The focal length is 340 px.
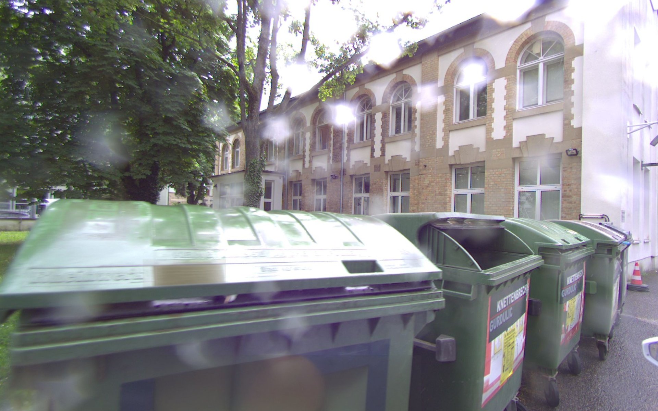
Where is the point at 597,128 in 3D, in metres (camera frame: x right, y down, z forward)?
(6.70, -1.91, 8.50)

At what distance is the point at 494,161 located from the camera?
10.5 m

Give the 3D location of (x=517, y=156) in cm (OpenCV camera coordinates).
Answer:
(568, -150, 1029)

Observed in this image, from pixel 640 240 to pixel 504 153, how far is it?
5268 mm

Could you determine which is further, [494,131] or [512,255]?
[494,131]

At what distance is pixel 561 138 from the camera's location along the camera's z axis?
30.2 feet

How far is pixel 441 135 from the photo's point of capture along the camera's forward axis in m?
11.9

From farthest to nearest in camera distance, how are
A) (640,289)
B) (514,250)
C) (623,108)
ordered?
(623,108) > (640,289) > (514,250)

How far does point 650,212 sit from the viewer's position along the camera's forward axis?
1167cm

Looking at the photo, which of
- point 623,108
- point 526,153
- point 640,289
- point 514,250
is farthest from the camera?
point 526,153

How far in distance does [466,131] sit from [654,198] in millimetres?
9363

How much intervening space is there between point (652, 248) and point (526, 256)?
14.8 m

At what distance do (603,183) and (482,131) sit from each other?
3644 mm

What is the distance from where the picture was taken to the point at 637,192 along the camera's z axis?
37.6ft

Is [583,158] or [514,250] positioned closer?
[514,250]

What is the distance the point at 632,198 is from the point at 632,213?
16.2 inches

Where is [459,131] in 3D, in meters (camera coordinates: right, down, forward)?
(4.37, -2.51, 11.50)

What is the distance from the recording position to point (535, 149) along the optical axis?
9.62 meters

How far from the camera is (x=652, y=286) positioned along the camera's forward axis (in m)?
7.57

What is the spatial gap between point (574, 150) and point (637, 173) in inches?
134

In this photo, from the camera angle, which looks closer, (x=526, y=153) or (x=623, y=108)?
(x=623, y=108)

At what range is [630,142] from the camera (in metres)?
9.56

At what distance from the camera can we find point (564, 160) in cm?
912
